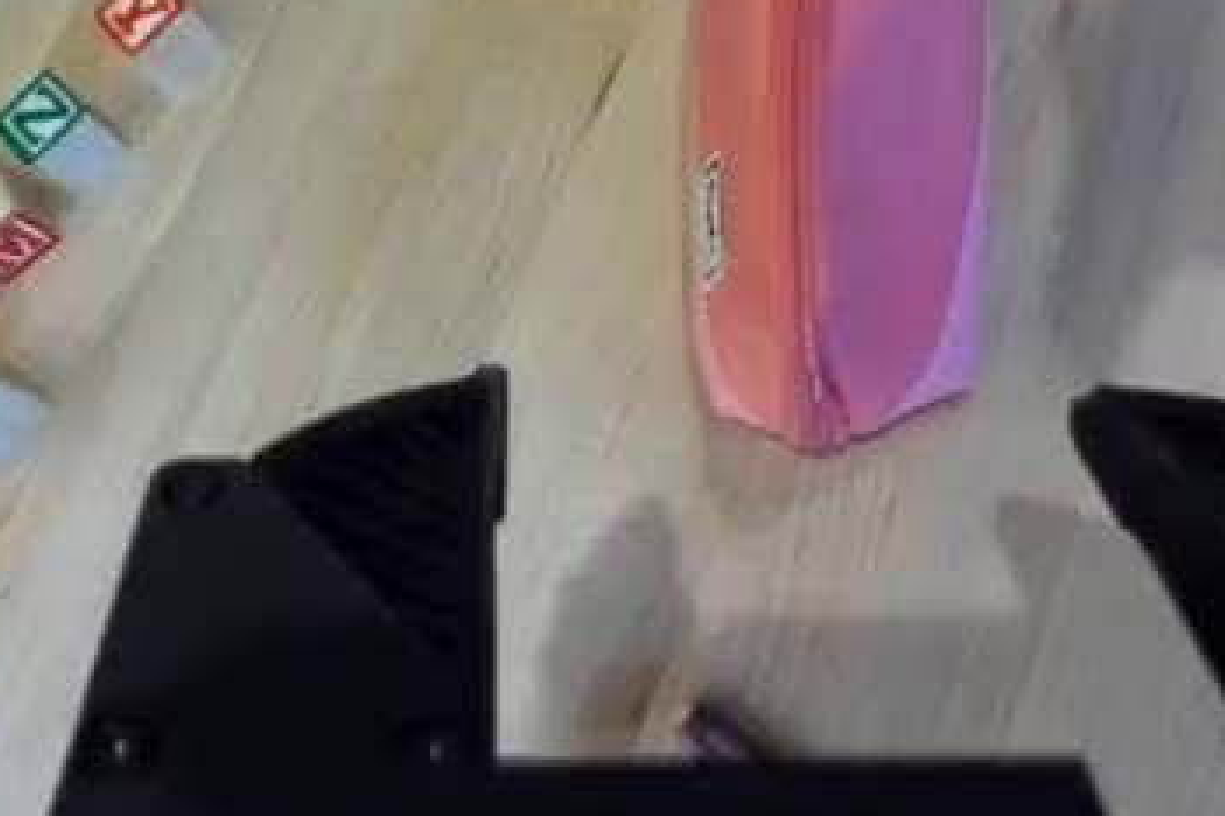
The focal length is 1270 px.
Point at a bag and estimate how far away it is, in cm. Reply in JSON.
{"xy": [838, 92], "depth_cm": 31.8}
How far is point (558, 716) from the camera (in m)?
0.377
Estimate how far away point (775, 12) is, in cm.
32.7
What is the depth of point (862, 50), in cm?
32.7
